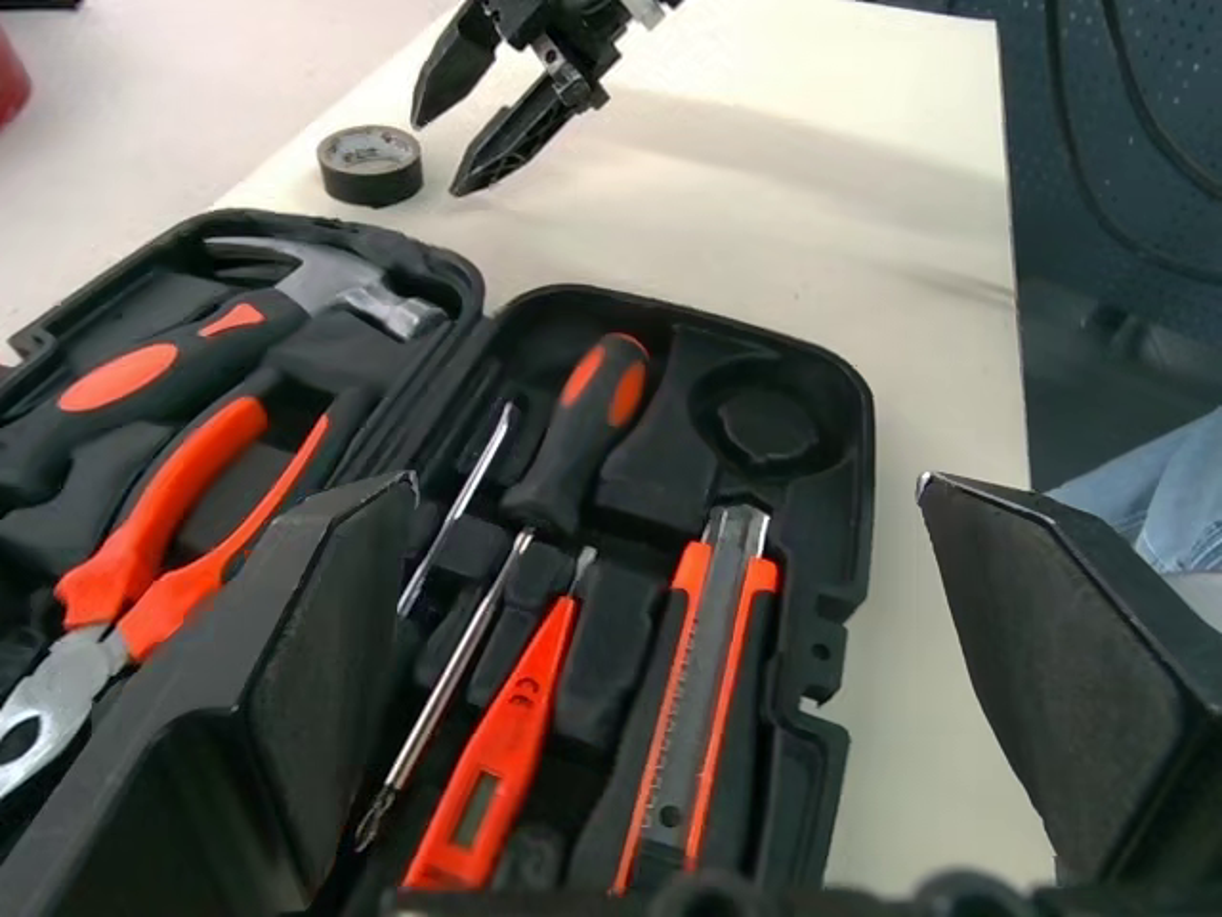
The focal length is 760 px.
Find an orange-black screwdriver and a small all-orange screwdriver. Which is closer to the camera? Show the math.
Orange-black screwdriver: pixel (571, 430), depth ≈ 24.0 cm
Small all-orange screwdriver: pixel (499, 742), depth ≈ 17.9 cm
Depths: 17.9 < 24.0
Closer to the camera: small all-orange screwdriver
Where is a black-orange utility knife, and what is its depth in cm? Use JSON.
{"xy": [699, 650], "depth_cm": 19.4}
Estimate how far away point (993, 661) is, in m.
0.084
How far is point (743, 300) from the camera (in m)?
0.325
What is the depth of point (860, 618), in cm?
22.9
